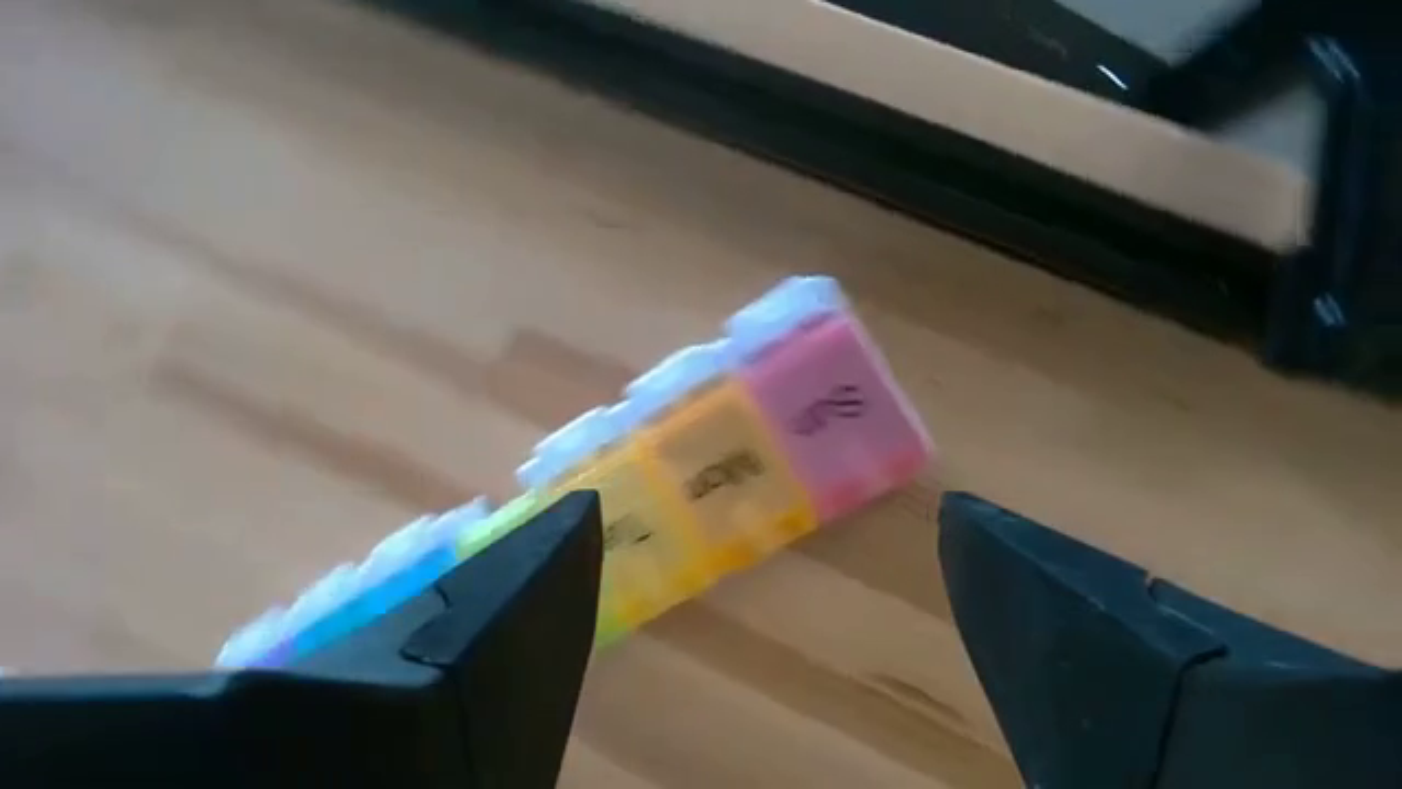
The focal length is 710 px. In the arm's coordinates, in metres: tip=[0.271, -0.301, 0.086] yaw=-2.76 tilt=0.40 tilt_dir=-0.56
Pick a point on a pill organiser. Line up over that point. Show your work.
Pill organiser: pixel (761, 435)
Spot straight below the gripper: (824, 463)
Gap right in the picture ~ -0.015 m
Gap up in the picture ~ 0.007 m
Picture right, in the arm's axes = (cos(yaw), sin(yaw)) = (cos(-2.76), sin(-2.76)) = (-0.928, -0.372)
Picture up, in the arm's axes = (-sin(yaw), cos(yaw)) = (0.372, -0.928)
Move = gap right * picture right + gap up * picture up = -0.015 * (-0.928, -0.372) + 0.007 * (0.372, -0.928) = (0.017, -0.001) m
Goal = tip + move = (0.271, -0.301) + (0.017, -0.001) = (0.288, -0.302) m
Distance to move = sqrt(0.017**2 + (-0.001)**2) = 0.017 m
Lined up before the move (within 0.02 m)? 0.017 < 0.02, so yes
